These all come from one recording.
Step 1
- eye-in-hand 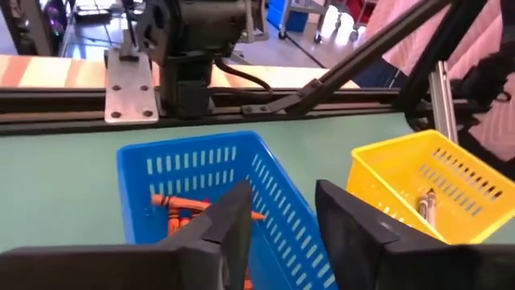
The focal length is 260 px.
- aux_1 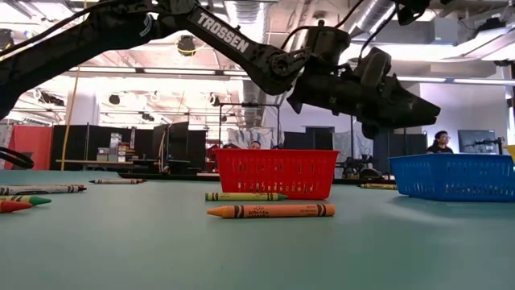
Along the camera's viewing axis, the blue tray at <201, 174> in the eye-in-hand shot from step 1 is nine inches out.
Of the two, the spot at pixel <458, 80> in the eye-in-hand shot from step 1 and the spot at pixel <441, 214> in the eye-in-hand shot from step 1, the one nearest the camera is the spot at pixel <441, 214> in the eye-in-hand shot from step 1.
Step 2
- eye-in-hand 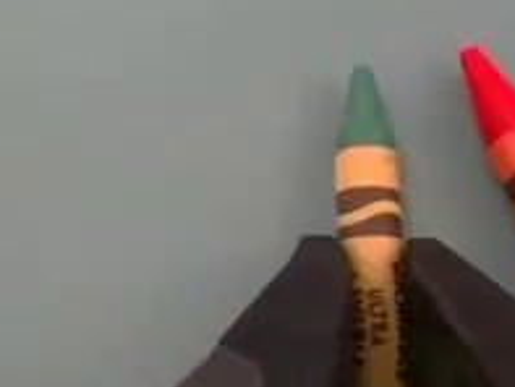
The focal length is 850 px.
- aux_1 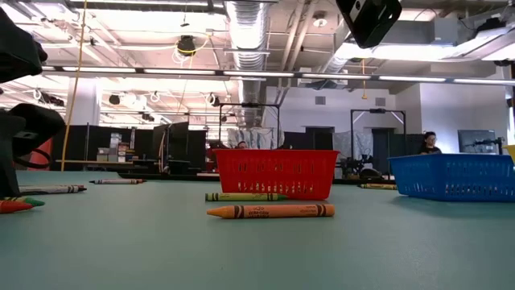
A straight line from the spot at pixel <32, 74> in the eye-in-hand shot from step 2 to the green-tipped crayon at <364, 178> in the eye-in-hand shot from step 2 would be two inches long.
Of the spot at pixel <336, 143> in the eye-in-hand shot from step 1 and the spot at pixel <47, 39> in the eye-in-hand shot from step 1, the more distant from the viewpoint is the spot at pixel <47, 39> in the eye-in-hand shot from step 1.
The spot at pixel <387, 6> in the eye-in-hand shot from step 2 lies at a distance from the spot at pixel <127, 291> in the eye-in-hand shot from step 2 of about two inches.
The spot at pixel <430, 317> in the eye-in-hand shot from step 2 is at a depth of three inches.
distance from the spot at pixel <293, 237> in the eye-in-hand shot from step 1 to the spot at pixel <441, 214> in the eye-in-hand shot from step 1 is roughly eight inches
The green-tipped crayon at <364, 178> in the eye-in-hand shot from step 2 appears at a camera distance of four inches.
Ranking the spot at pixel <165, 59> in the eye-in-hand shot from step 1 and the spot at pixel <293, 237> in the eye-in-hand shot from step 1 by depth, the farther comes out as the spot at pixel <165, 59> in the eye-in-hand shot from step 1.
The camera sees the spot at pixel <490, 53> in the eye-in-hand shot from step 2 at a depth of four inches.
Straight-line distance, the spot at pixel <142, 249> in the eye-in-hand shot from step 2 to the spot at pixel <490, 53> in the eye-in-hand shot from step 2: two inches.
